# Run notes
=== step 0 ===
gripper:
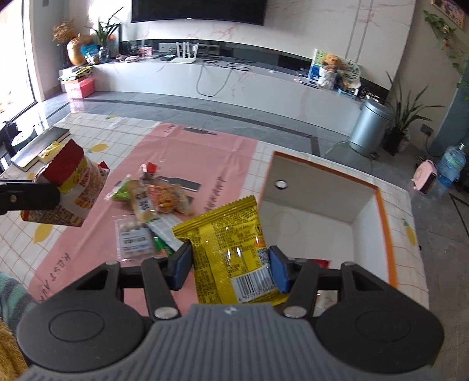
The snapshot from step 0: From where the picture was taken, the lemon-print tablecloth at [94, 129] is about five hundred sixty-nine millimetres away.
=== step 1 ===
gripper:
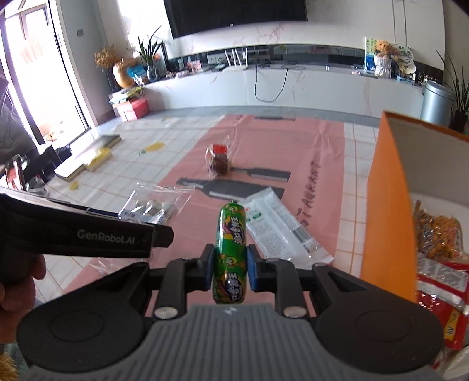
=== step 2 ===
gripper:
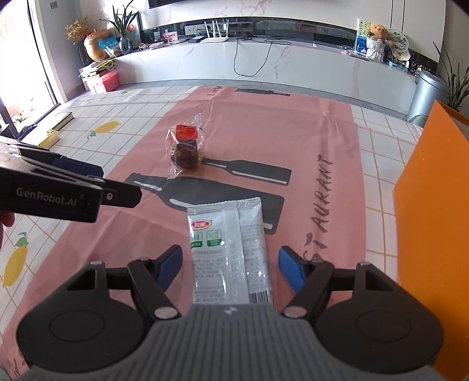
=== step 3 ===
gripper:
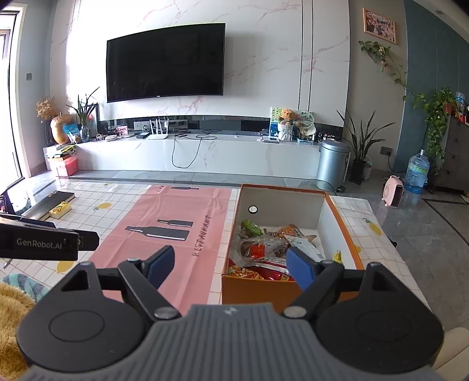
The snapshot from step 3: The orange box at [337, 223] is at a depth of four hundred eighteen millimetres.
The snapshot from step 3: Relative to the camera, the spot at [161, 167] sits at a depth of one thousand nine hundred seventy-five millimetres.
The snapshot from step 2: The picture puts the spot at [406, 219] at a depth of one hundred fifty-two millimetres.
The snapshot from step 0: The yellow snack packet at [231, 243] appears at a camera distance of one hundred thirty-one millimetres.
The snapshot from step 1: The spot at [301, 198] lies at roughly two hundred eighty-eight millimetres from the camera.
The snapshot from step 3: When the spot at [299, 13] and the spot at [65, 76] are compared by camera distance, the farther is the spot at [65, 76].
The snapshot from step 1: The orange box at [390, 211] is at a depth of one hundred forty-two millimetres.
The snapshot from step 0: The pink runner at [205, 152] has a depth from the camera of five hundred twenty-six millimetres.
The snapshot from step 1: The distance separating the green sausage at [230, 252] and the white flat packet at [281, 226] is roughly one hundred twenty-five millimetres.
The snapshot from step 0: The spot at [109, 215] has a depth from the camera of three hundred seventy-two millimetres.
